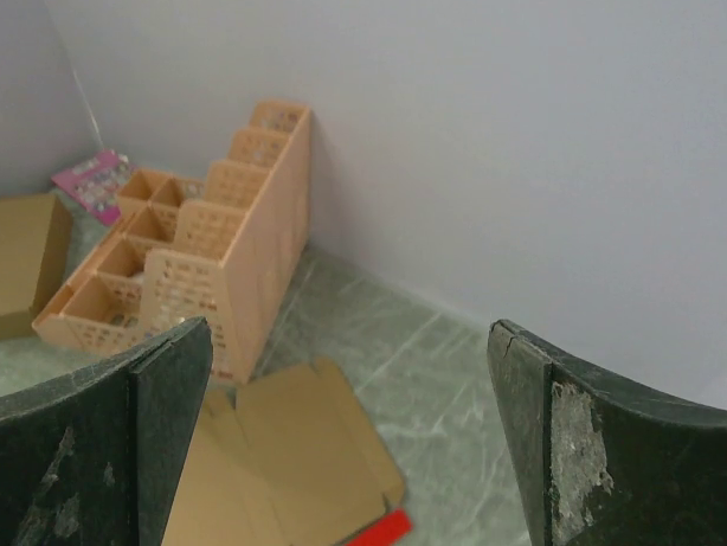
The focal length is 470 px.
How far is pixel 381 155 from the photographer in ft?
2.215

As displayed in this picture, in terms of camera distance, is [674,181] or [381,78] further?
[381,78]

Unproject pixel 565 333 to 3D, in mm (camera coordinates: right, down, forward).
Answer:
(314, 94, 719)

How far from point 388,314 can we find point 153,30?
59.3 cm

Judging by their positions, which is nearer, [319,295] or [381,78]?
[381,78]

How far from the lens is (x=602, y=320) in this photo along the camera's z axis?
66.6cm

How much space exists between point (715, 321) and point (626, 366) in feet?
0.512

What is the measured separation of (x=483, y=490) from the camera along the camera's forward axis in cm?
61.8

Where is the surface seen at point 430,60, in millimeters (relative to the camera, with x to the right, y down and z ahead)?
(80, -252, 550)

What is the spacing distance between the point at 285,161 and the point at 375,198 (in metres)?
0.173

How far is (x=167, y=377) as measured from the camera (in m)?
0.116

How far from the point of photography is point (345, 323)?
77.1cm

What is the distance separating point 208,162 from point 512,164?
1.878 ft

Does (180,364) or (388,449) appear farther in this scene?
(388,449)

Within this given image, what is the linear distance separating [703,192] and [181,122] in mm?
802

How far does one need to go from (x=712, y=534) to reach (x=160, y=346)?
112 millimetres

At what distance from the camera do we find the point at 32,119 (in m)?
0.859

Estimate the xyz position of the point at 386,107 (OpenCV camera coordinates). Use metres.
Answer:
(0.031, -0.222, 0.620)

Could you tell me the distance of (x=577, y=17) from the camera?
1.472ft

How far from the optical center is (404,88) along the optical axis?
590mm

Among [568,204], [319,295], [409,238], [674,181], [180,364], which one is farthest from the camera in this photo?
[319,295]

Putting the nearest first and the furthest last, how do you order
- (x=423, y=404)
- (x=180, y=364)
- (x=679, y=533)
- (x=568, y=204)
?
1. (x=679, y=533)
2. (x=180, y=364)
3. (x=568, y=204)
4. (x=423, y=404)

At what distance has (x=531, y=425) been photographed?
111 mm
